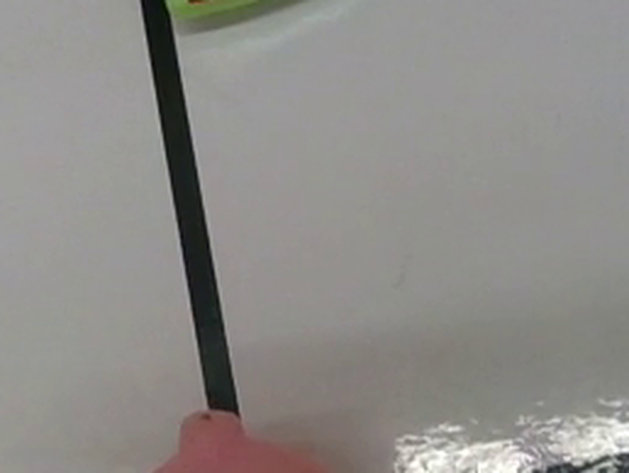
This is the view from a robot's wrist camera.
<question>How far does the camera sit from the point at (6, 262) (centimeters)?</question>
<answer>13.0</answer>
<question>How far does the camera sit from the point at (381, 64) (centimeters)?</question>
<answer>14.0</answer>
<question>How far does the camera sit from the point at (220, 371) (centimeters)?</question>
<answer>12.7</answer>
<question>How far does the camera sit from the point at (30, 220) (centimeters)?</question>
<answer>13.2</answer>
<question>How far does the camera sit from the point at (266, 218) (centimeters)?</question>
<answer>13.3</answer>
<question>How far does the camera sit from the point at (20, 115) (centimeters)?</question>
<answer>13.6</answer>
